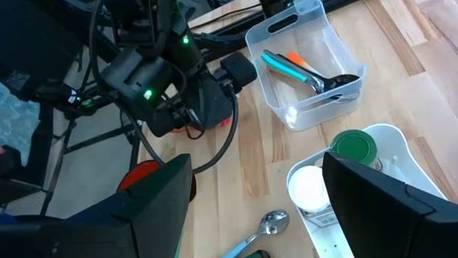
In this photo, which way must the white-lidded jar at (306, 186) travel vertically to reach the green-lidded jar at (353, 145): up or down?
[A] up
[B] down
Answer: [A] up
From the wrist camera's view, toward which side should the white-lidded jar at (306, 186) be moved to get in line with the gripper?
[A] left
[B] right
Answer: [A] left
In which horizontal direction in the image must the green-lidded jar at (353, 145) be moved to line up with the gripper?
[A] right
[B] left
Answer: [B] left
